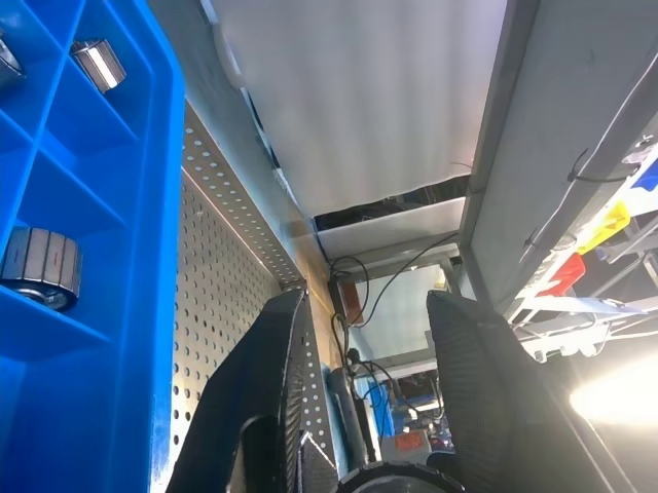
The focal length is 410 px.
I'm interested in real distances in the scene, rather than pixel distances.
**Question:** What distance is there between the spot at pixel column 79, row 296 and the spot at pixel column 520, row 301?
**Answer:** 26.0 in

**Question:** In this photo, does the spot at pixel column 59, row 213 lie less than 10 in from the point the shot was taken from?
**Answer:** yes

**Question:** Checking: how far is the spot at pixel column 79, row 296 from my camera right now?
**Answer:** 6.6 in

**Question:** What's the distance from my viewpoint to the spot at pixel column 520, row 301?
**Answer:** 26.6 in

